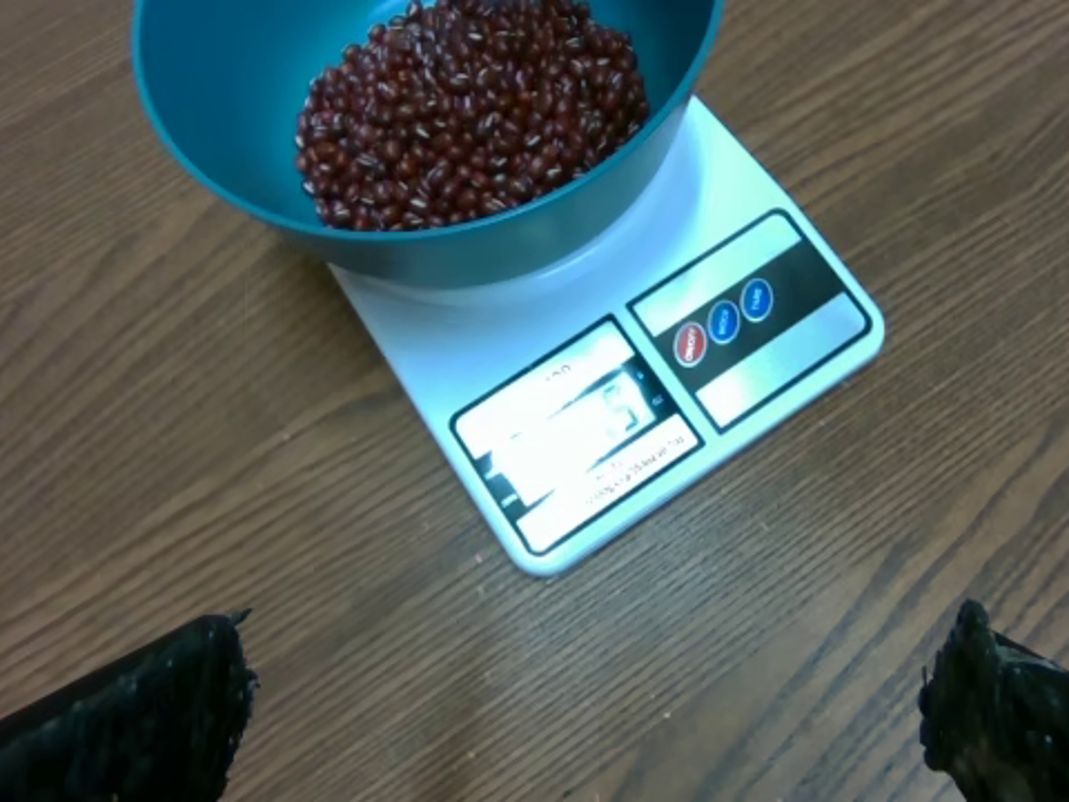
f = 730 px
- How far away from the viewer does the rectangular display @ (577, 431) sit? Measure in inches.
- Roughly 9.6 in.
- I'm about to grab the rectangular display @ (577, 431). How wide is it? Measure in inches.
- Maybe 2.7 in.
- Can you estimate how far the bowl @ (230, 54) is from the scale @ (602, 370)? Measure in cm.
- It comes to 16.0 cm.
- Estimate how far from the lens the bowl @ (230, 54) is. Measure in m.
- Roughly 0.234 m from the viewpoint.
